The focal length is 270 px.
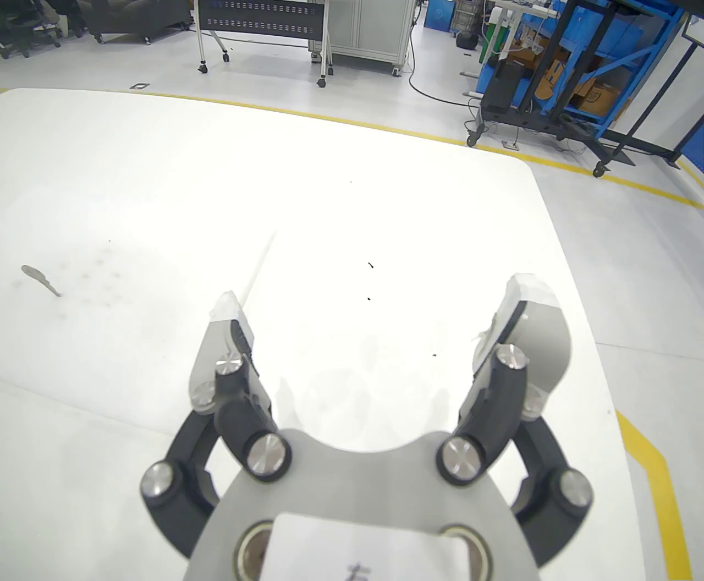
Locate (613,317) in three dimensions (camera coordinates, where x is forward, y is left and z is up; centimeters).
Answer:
(106.1, -111.8, -17.3)

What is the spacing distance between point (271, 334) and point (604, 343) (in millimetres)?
1337

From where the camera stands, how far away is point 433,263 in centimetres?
26.7

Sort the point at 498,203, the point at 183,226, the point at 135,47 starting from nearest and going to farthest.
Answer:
the point at 183,226
the point at 498,203
the point at 135,47

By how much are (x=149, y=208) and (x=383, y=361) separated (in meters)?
0.291

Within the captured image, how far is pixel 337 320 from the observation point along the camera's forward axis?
0.721ft

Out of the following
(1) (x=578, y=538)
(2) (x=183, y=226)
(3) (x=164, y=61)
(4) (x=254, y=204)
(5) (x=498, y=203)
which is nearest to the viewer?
(1) (x=578, y=538)

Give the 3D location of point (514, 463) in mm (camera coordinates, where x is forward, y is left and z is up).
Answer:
(166, -107, -125)

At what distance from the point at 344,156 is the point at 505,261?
0.245 metres

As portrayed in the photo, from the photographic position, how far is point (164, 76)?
7.280 feet

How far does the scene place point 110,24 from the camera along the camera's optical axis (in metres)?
2.601

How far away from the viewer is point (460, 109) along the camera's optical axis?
2226mm

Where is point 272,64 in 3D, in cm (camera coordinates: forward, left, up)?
(250.0, 81.9, 213.6)

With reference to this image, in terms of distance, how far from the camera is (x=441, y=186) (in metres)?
0.343

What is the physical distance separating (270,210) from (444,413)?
0.831 feet

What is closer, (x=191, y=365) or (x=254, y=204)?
(x=191, y=365)

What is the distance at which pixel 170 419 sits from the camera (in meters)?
0.166

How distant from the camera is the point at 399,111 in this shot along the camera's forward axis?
2.059 m

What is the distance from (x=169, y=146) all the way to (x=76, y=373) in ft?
1.018

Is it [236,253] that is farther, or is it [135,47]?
[135,47]

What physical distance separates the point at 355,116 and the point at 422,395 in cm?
218.8

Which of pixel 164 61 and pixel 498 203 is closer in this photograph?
pixel 498 203

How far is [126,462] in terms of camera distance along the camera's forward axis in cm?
15.0
